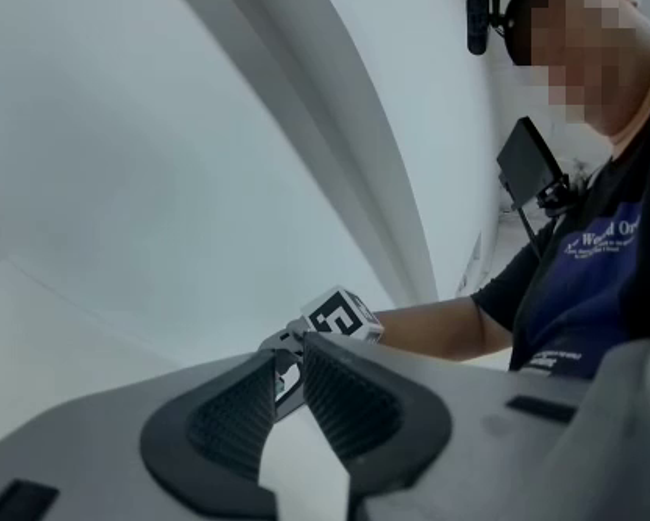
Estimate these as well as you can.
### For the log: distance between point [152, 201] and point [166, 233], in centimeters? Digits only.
7.1

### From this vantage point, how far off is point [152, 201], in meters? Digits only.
0.348

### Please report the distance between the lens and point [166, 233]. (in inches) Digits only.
15.3

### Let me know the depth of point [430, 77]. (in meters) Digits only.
0.589

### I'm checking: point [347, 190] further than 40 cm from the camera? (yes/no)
yes

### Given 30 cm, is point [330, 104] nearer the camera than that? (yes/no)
no

